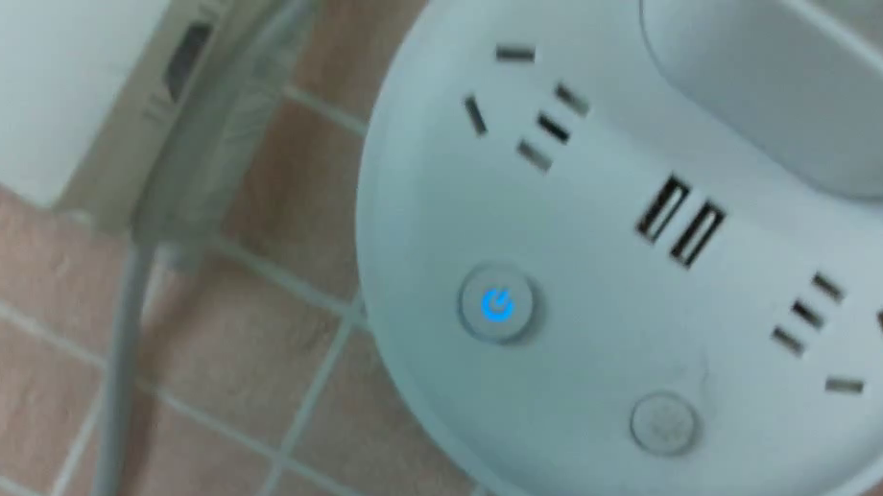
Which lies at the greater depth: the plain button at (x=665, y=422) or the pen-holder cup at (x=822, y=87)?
The plain button

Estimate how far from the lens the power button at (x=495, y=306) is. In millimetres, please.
179 mm

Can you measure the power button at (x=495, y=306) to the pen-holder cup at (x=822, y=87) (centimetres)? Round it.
7 cm

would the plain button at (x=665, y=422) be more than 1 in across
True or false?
False

